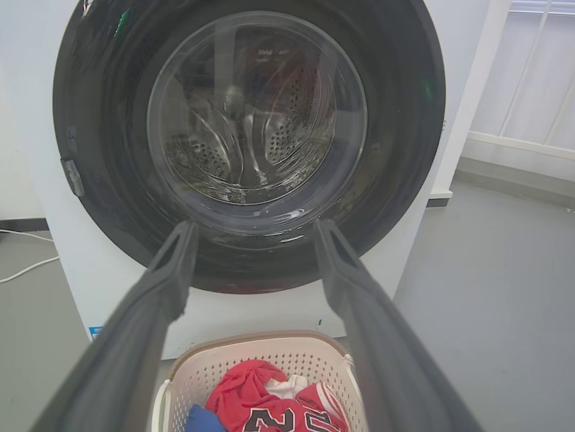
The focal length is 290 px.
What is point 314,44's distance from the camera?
35.7 centimetres

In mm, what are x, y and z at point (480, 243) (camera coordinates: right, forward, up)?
(711, 1116, -104)

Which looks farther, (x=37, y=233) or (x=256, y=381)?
(x=37, y=233)

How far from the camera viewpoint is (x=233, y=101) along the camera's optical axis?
401 millimetres

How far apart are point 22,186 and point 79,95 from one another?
0.877 m

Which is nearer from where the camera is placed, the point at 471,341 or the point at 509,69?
the point at 471,341

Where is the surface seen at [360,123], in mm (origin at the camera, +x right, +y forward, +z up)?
(103, 420, 131)

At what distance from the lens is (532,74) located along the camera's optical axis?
1783mm

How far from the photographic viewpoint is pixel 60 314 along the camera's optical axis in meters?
0.684

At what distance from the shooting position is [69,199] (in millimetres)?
372

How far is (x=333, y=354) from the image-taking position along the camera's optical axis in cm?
51.4

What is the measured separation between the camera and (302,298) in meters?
0.576

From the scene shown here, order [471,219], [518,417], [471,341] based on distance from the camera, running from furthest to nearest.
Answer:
[471,219] > [471,341] > [518,417]

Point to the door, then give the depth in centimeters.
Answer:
(249, 138), 43.9 centimeters

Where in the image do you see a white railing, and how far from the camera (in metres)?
(558,153), 1.890 metres

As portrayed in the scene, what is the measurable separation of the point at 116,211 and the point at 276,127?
0.833ft

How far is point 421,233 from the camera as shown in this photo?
1143 mm

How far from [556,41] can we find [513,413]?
2.118 m

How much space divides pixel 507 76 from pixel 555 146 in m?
0.562
